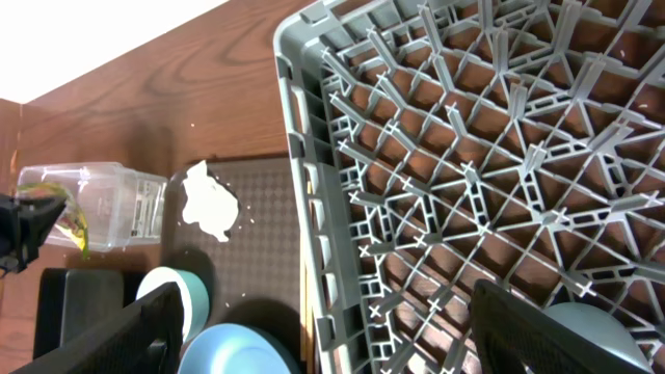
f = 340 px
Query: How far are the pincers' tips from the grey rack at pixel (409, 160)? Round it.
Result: Something like 0.31 metres.
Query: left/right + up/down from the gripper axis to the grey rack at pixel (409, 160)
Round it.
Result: Go 0.09 metres to the right and 0.06 metres down.
